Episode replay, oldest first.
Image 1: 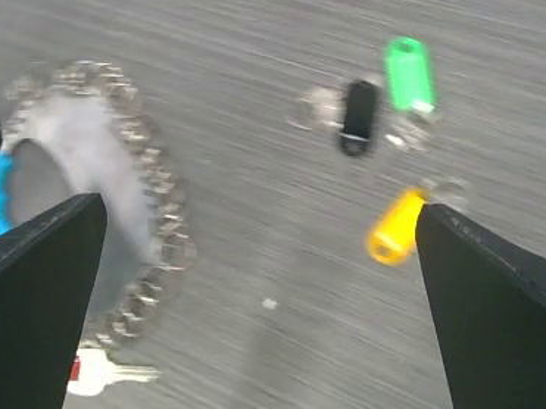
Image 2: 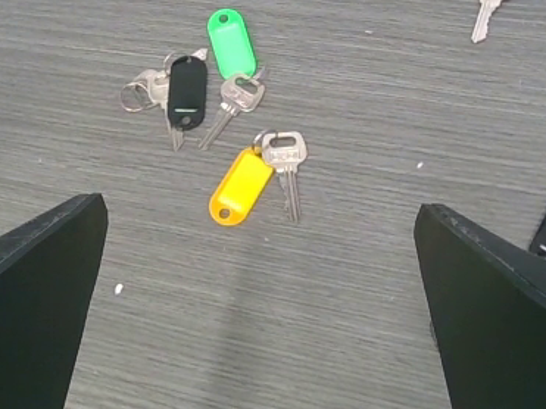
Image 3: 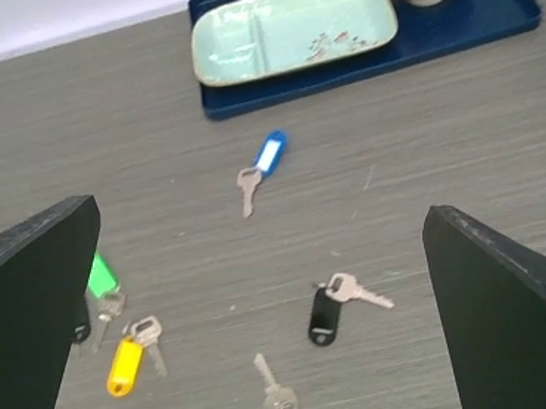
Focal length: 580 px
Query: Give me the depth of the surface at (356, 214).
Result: The camera is separated from the surface at (356, 214) by 49.9 centimeters.
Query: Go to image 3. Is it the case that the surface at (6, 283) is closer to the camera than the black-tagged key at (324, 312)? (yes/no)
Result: Yes.
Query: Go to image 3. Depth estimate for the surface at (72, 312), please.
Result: The surface at (72, 312) has a depth from the camera of 13.8 centimeters.
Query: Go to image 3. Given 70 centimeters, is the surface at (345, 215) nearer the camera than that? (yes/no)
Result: Yes.
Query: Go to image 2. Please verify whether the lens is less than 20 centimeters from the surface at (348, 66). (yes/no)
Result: No.
